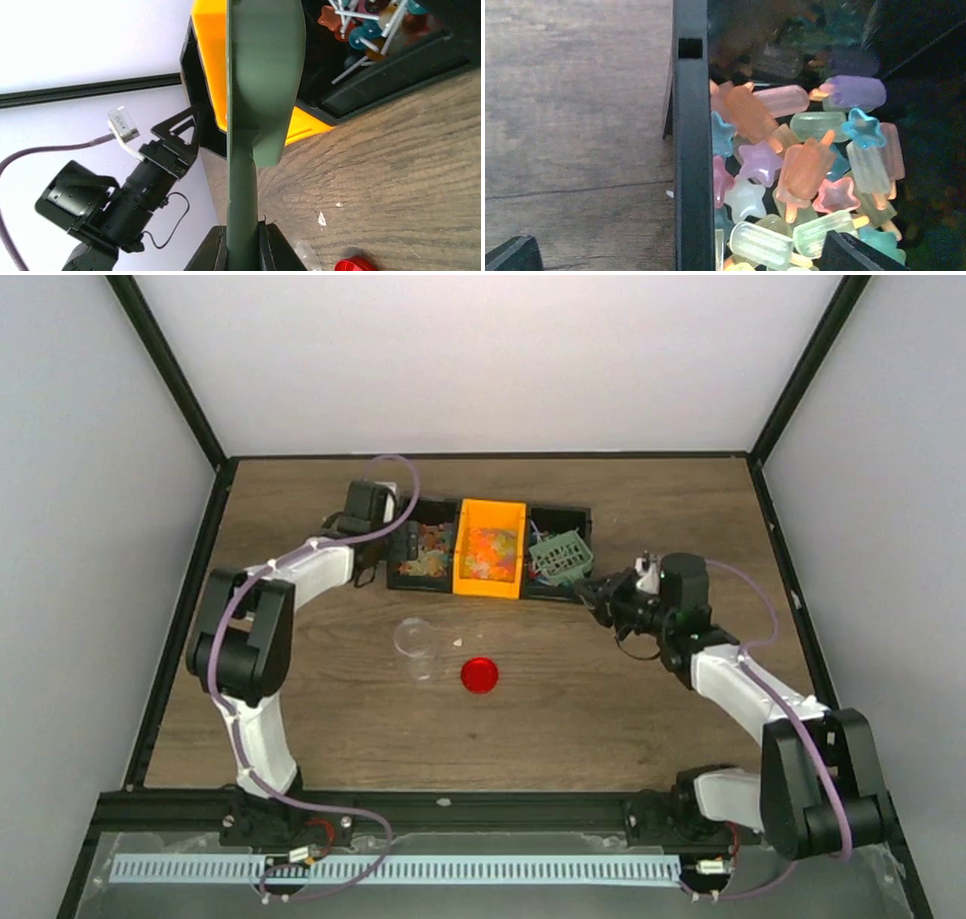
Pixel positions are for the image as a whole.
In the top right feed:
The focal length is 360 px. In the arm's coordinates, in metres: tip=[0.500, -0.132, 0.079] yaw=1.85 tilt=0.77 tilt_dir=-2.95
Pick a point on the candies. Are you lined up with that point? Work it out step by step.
Candies: pixel (794, 177)
Where the gripper would land if it went straight down: (681, 255)
Offset right in the picture ≈ 0.055 m
Offset up in the picture ≈ 0.031 m
Picture right, in the arm's axes = (cos(yaw), sin(yaw)) = (cos(1.85), sin(1.85)) = (-0.276, 0.961)
Picture up, in the arm's axes = (-sin(yaw), cos(yaw)) = (-0.961, -0.276)
Move = offset right · picture right + offset up · picture up = 0.055 · (-0.276, 0.961) + 0.031 · (-0.961, -0.276) = (-0.045, 0.044) m
Target = tip + move = (0.500, -0.132) + (-0.045, 0.044) = (0.455, -0.088) m
Distance to move = √((-0.045)² + 0.044²) = 0.063 m
Lined up (within 0.02 m)? 0.063 ≥ 0.02, so no
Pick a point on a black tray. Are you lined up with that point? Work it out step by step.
Black tray: pixel (692, 204)
Where the gripper would land if it went straight down: (681, 255)
Offset right in the picture ≈ 0.001 m
Offset up in the picture ≈ 0.012 m
Picture right, in the arm's axes = (cos(yaw), sin(yaw)) = (cos(1.85), sin(1.85)) = (-0.276, 0.961)
Picture up, in the arm's axes = (-sin(yaw), cos(yaw)) = (-0.961, -0.276)
Move = offset right · picture right + offset up · picture up = 0.001 · (-0.276, 0.961) + 0.012 · (-0.961, -0.276) = (-0.012, -0.002) m
Target = tip + move = (0.500, -0.132) + (-0.012, -0.002) = (0.488, -0.134) m
Distance to move = √((-0.012)² + (-0.002)²) = 0.012 m
Lined up (within 0.02 m)? 0.012 < 0.02, so yes
